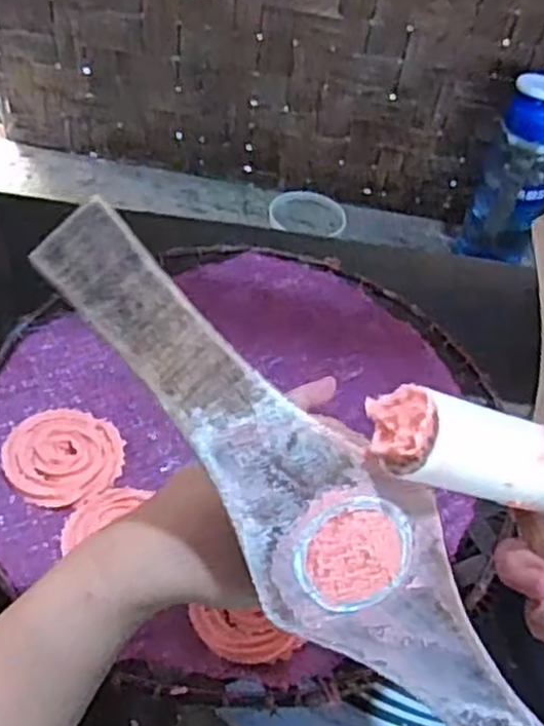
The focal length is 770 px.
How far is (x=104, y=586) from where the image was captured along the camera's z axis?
0.292m

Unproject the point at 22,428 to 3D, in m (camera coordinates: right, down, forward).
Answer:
(-0.173, 0.046, 0.531)

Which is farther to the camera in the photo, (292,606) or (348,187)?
(348,187)

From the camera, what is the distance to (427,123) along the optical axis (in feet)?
2.755

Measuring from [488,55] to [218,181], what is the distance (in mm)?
333

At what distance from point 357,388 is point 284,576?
0.335m

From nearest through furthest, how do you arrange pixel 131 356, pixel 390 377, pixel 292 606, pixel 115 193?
pixel 131 356 < pixel 292 606 < pixel 390 377 < pixel 115 193

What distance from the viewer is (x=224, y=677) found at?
437mm

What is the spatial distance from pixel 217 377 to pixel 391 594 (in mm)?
104

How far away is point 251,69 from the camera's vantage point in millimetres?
826

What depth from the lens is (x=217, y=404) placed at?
253 mm

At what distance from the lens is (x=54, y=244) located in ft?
0.769

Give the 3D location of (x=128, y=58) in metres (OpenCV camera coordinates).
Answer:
(-0.151, -0.319, 0.843)

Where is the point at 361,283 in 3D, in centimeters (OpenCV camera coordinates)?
(7.7, -6.6, 67.1)

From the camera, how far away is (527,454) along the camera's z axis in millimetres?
270

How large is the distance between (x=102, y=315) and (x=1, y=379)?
35.5 cm

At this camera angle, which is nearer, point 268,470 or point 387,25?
point 268,470

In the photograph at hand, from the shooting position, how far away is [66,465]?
519mm

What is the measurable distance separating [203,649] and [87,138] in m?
0.675

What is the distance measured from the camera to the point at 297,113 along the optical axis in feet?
2.809

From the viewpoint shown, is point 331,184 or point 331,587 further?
point 331,184

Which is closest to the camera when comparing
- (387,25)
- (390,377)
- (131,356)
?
(131,356)

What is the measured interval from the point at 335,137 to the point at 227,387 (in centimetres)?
67.7
